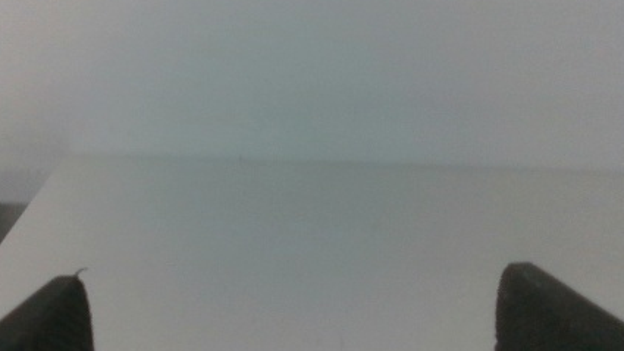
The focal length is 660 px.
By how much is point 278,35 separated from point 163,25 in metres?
0.105

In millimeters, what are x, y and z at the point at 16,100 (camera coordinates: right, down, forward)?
(-284, -72, 626)

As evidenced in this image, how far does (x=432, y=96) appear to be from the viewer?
632mm

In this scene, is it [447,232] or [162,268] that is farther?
[447,232]

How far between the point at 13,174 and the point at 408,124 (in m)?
0.399

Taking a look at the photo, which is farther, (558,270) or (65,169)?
(65,169)

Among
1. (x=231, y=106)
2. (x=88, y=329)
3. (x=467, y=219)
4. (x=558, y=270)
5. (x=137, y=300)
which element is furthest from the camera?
(x=231, y=106)

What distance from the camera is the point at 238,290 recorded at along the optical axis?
46.6 cm

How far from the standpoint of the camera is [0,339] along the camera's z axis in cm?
9.1

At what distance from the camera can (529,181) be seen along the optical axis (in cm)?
64.0

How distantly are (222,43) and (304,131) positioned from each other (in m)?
0.117

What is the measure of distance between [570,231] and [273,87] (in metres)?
0.286

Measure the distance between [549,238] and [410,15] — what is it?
22.5 centimetres

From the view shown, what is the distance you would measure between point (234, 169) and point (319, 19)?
0.164m

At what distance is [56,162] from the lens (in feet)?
2.160

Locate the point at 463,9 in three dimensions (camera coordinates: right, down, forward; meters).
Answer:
(0.134, -0.148, 0.595)

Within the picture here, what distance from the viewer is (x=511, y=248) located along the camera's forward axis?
531mm

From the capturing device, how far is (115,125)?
0.641 meters

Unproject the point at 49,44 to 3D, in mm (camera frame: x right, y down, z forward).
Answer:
(-243, -121, 602)

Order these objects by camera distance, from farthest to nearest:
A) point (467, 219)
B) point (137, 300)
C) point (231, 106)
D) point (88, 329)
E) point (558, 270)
point (231, 106) → point (467, 219) → point (558, 270) → point (137, 300) → point (88, 329)

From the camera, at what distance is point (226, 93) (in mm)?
627

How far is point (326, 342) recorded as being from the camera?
1.383 ft

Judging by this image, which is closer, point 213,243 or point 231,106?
point 213,243
